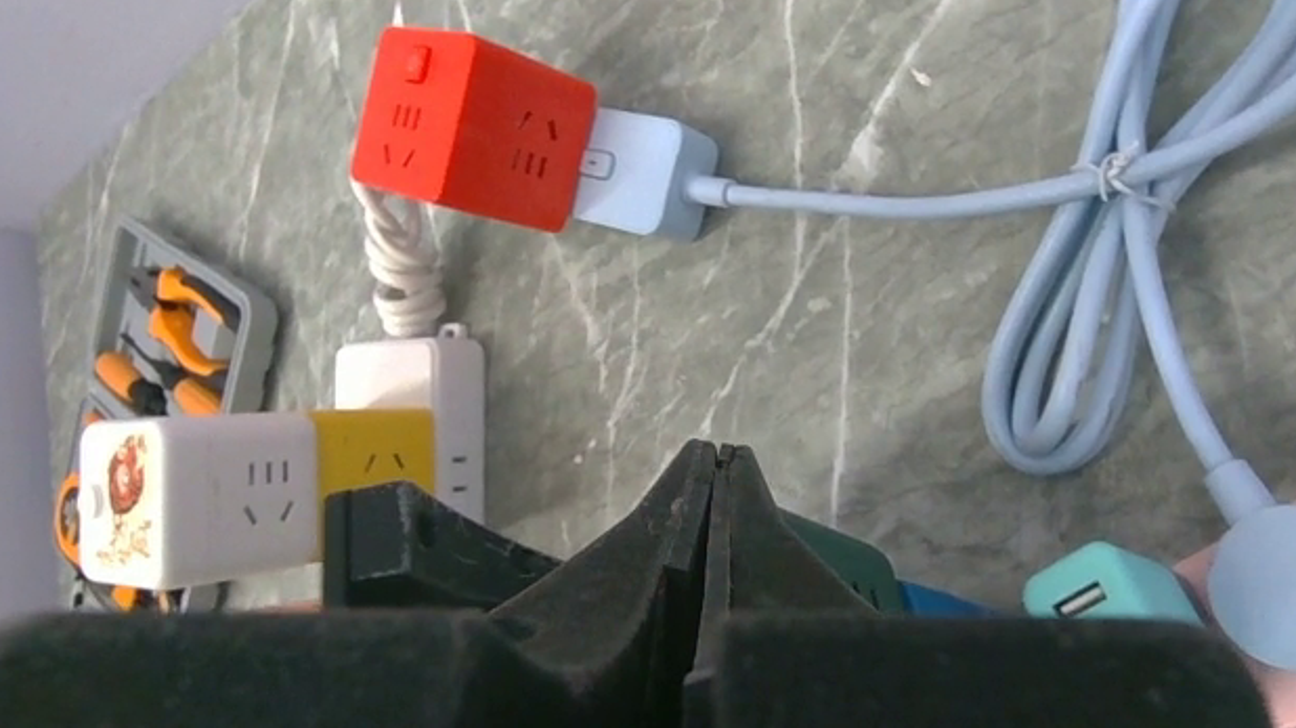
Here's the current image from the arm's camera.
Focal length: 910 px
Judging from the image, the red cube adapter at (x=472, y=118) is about 81mm long.
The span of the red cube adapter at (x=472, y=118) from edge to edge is 58mm.
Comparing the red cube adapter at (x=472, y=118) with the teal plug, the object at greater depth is the red cube adapter.
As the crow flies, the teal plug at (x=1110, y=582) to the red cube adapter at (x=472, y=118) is 246mm.
